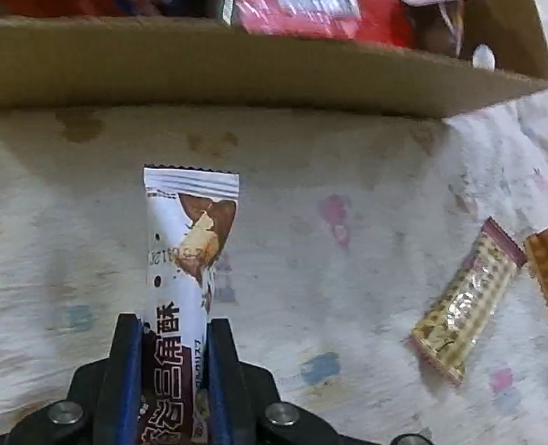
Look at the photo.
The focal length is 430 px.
Is the cardboard box @ (209,69) more distant from the camera than 7 centimetres? Return JSON.
Answer:
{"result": true}
